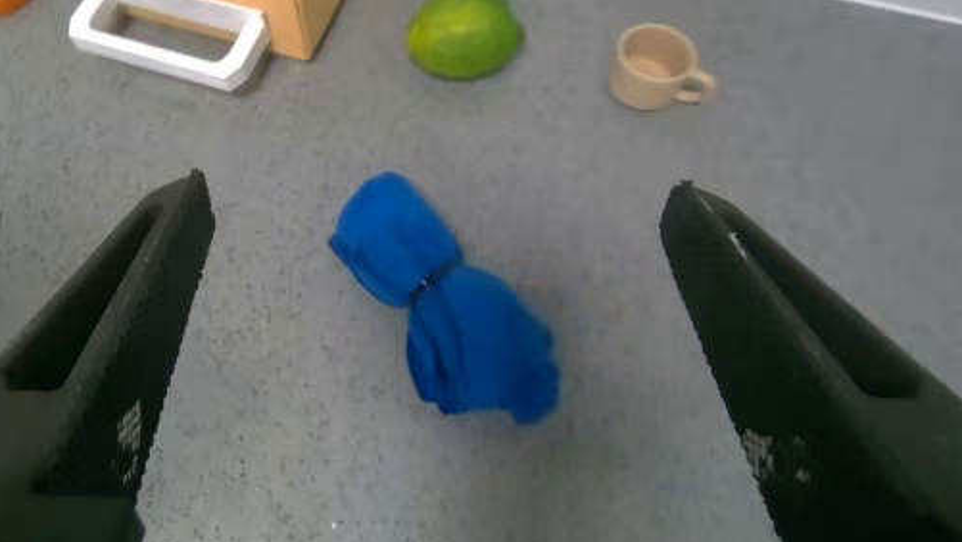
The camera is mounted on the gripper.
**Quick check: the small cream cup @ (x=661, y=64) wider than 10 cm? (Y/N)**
N

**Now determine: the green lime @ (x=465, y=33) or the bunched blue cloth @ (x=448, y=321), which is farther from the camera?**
the green lime

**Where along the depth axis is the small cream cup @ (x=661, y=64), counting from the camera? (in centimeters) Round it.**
46 cm

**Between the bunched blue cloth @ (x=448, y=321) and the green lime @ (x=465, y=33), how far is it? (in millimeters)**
209 mm

